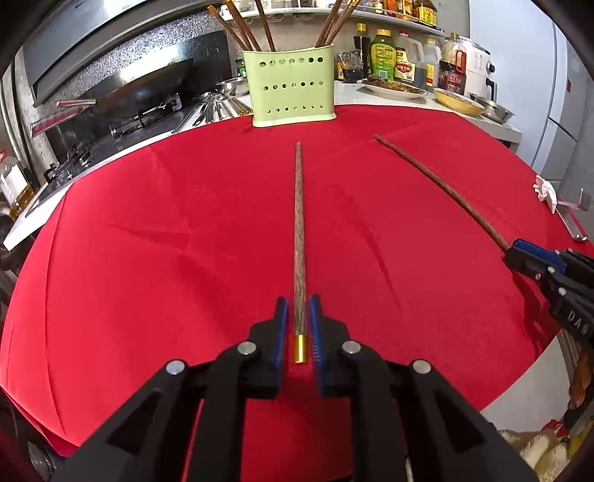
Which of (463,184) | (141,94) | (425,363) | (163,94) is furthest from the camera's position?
(163,94)

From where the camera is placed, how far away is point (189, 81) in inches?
23.23

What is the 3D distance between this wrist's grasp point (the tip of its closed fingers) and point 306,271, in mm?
29

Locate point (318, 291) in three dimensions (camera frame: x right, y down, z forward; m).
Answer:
(0.014, 0.026, 0.139)

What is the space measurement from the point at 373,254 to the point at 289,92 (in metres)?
0.290

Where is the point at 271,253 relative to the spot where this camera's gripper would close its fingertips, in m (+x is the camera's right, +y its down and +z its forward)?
(-0.017, -0.032, 0.031)

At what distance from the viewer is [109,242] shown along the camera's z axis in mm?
185

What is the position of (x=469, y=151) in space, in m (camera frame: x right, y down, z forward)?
(0.283, -0.162, 0.269)

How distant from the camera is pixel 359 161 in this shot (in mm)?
237

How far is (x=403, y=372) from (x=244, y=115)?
0.480 meters

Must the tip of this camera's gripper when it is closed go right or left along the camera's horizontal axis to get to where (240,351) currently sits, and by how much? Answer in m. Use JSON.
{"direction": "left", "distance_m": 0.020}

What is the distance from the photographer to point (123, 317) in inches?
5.16

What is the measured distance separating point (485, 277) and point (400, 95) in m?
0.555

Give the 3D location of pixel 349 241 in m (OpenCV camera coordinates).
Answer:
(0.038, -0.006, 0.163)

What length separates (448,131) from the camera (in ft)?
1.056

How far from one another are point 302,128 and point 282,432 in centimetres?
35.7

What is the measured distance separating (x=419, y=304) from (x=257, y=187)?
6.88 inches

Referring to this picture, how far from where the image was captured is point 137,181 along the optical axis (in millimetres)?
263

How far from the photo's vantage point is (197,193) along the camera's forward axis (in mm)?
220

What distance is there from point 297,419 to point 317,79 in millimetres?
396

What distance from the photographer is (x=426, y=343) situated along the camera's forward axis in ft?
0.362

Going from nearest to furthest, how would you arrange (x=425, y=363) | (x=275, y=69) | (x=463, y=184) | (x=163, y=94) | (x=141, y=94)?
(x=425, y=363) < (x=463, y=184) < (x=275, y=69) < (x=141, y=94) < (x=163, y=94)

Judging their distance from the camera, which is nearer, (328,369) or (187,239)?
(328,369)

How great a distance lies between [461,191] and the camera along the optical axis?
0.653 feet

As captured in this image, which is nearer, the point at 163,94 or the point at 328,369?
the point at 328,369

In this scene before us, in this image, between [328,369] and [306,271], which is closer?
[328,369]

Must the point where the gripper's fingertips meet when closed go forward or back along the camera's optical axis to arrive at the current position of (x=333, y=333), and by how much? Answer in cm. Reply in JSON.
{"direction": "back", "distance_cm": 4.2}
